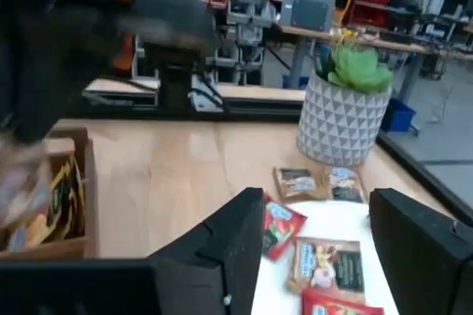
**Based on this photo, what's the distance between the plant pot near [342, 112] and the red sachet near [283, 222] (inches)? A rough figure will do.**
Approximately 7 inches.

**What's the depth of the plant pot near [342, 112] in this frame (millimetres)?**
458 millimetres or so.

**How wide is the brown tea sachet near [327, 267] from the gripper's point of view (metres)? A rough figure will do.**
Just about 0.07 metres.

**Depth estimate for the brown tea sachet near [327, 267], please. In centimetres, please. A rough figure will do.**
31 centimetres.

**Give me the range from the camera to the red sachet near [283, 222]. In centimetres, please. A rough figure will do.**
That's 35 centimetres.

